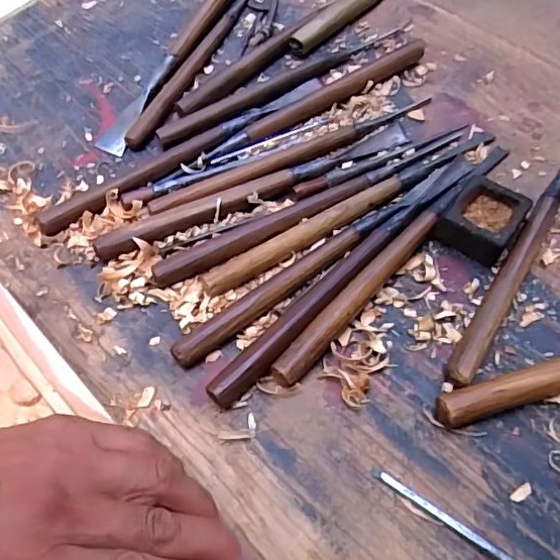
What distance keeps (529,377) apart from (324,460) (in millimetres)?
128

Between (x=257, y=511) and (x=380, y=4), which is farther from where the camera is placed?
(x=380, y=4)

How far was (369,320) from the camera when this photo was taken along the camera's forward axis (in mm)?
374

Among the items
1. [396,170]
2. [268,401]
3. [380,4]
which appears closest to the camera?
[268,401]

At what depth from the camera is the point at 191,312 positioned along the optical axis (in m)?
0.376

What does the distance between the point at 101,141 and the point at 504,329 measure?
0.338m

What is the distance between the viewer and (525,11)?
519 millimetres

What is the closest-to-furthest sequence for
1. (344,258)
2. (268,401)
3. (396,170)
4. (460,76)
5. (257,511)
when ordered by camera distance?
(257,511) → (268,401) → (344,258) → (396,170) → (460,76)

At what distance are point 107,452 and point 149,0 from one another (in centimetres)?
45.9

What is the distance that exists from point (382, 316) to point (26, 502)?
0.235 meters

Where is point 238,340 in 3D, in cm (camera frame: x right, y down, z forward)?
(-2.8, 3.9, 36.7)

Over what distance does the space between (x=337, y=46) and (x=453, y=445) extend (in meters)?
0.351

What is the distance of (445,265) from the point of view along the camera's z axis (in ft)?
1.294

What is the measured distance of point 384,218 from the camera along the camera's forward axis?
401 mm

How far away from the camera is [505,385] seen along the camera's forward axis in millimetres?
333

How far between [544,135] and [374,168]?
5.48 inches

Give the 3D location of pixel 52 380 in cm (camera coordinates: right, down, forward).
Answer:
(-13.4, 5.9, 32.6)

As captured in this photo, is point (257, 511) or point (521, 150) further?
point (521, 150)

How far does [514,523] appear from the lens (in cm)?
31.5

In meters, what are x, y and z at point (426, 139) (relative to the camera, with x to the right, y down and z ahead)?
(0.115, -0.111, 0.448)

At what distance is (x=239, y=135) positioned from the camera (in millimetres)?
443

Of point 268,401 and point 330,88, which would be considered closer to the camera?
point 268,401

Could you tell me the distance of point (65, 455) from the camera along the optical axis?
25.9 centimetres
